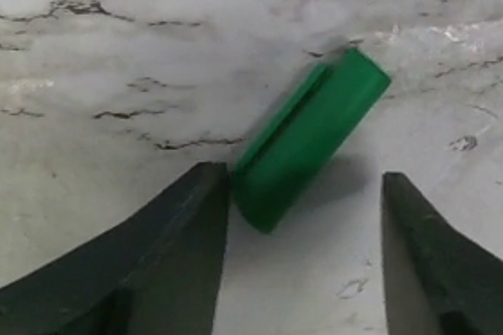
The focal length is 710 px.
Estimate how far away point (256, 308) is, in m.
0.166
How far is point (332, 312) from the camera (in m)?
0.170
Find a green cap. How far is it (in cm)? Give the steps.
Location: (318, 117)
Opposite edges: (241, 211), (367, 57)
Apparent span = sqrt((367 - 241)^2 + (211 - 57)^2) = 199 px
True span: about 4.2 cm
Distance from the camera = focal length * true span / apparent span = 710 * 4.2 / 199 = 15.0 cm
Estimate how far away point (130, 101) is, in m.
0.143
